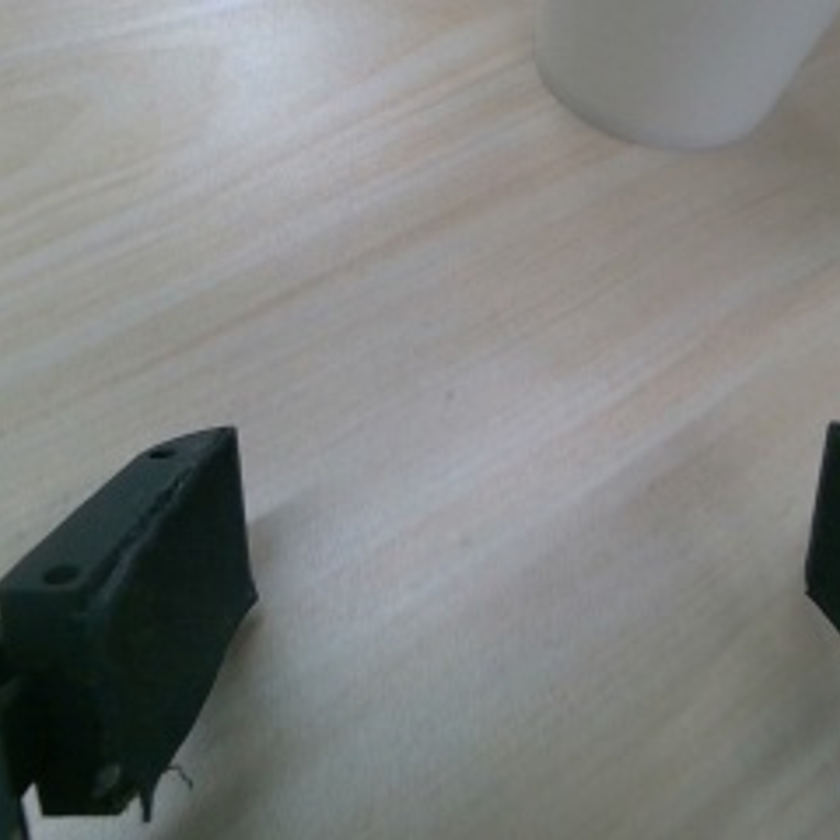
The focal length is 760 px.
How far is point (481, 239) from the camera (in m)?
0.146
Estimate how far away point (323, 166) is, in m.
0.151
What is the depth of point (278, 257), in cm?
14.0
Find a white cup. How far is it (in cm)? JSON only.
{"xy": [670, 68], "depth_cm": 14.7}
